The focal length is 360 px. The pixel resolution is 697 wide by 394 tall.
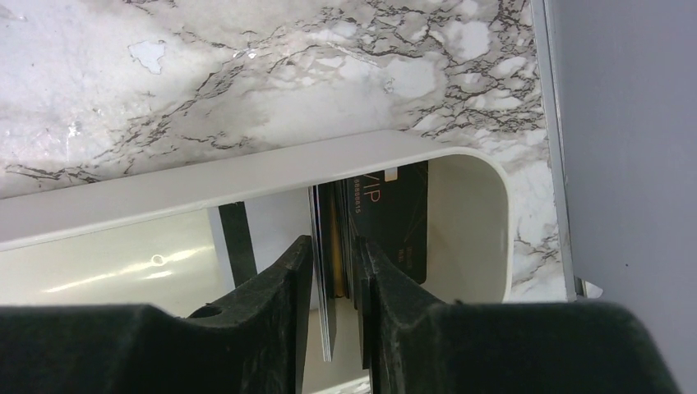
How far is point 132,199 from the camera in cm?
14.5

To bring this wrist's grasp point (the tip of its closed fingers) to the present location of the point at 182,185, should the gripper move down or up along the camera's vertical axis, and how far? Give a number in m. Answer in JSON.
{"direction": "up", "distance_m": 0.024}

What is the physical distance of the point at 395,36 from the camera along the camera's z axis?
0.651 feet

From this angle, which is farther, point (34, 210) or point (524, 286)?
point (524, 286)

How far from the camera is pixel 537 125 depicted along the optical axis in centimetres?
24.2

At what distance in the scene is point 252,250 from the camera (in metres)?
0.212

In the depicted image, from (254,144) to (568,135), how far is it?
25.8 cm

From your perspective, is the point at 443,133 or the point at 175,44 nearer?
the point at 175,44

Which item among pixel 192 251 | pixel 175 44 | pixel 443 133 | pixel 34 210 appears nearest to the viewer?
pixel 34 210

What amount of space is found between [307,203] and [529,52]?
169 millimetres

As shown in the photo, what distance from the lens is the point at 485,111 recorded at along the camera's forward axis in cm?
22.8

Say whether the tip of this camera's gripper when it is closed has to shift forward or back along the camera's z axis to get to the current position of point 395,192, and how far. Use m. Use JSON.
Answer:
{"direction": "forward", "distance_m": 0.045}

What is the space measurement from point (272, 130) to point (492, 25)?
145 mm

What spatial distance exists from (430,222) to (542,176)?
4.06 inches

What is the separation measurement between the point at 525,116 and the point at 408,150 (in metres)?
0.121

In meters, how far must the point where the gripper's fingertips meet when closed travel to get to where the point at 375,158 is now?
0.042

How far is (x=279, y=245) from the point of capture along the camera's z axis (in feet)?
0.706

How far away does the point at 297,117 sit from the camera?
0.648 feet

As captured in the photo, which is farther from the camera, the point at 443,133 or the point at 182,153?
the point at 443,133

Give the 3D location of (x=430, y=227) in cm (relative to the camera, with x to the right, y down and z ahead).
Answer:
(4.9, 1.7, 21.9)

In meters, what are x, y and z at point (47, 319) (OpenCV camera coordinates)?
(-0.028, 0.011, 0.033)

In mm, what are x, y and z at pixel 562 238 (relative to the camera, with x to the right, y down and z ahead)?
(176, 32, 294)

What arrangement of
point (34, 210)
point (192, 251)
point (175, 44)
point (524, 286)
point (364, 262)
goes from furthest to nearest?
point (524, 286) → point (192, 251) → point (175, 44) → point (34, 210) → point (364, 262)

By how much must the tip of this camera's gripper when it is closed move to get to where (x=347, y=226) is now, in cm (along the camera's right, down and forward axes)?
(0.5, -0.4, 3.5)

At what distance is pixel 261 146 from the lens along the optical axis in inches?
7.74

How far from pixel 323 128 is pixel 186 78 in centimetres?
7.4

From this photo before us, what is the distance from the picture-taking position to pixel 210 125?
0.186 m
